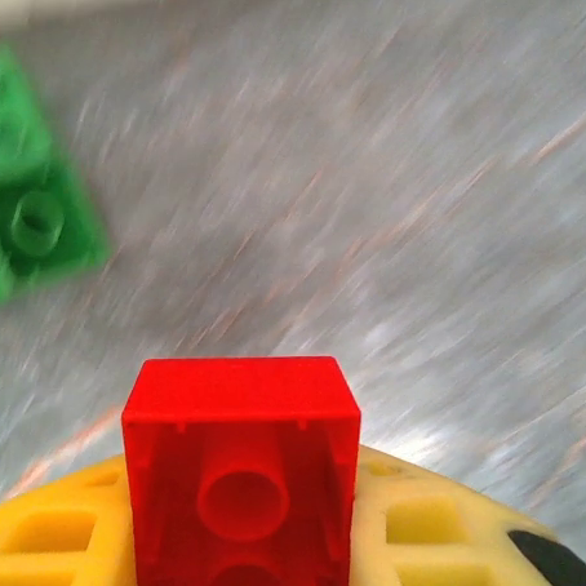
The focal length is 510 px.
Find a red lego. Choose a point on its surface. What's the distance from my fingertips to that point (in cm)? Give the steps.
Where the fingertips would meet: pixel (249, 475), depth: about 9.4 cm
Red lego: pixel (242, 444), depth: about 6.0 cm
Forward = object depth - fingertip depth = 6.0 - 9.4 = -3.4 cm
Right of the fingertips: about -0.1 cm
Down from the fingertips: about -1.6 cm
Distance = sqrt(forward^2 + right^2 + down^2) = sqrt((-3.4)^2 + (-0.1)^2 + (-1.6)^2) = 3.8 cm
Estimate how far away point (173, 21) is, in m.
0.157
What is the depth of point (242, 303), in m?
0.162
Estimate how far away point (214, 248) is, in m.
0.161
